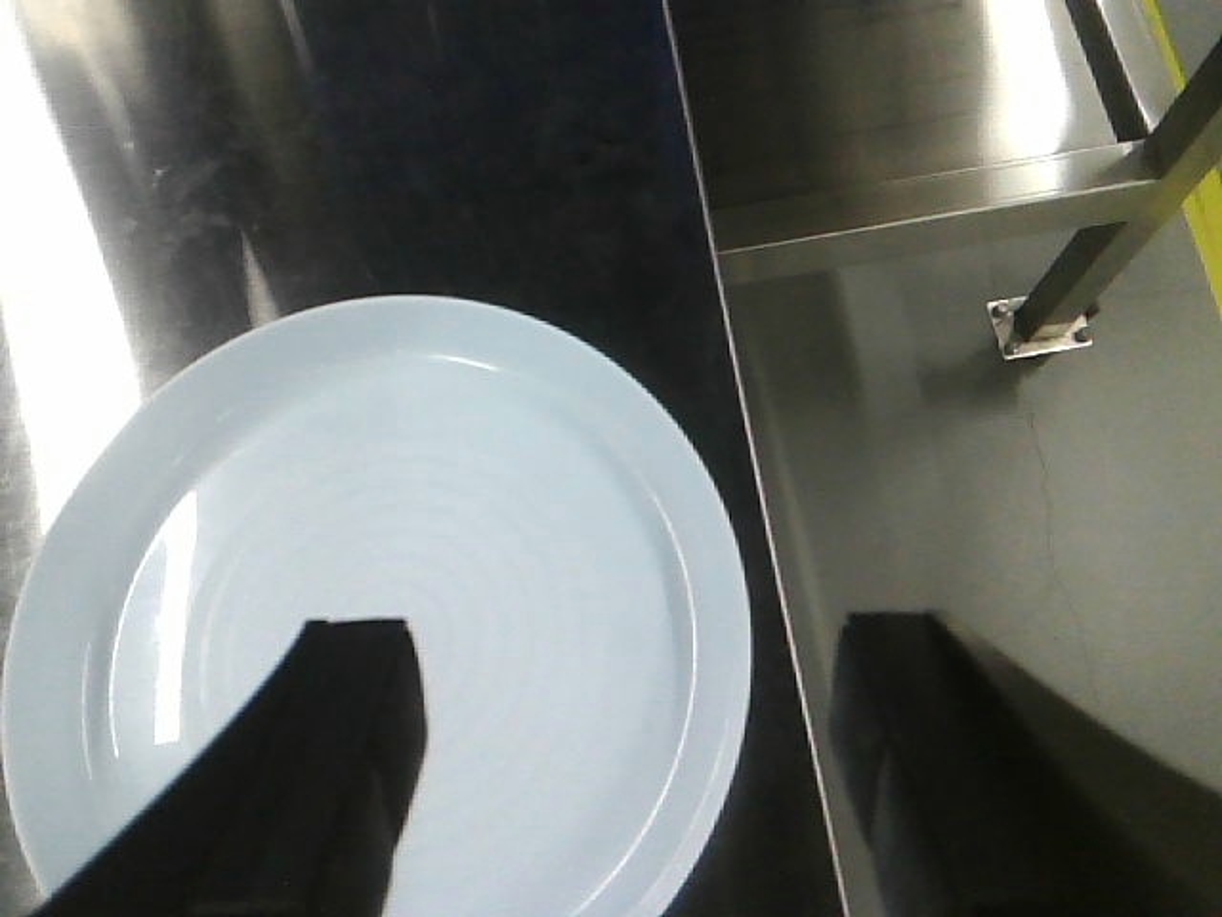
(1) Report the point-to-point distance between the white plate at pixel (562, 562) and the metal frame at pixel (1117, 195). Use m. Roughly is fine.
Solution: 0.70 m
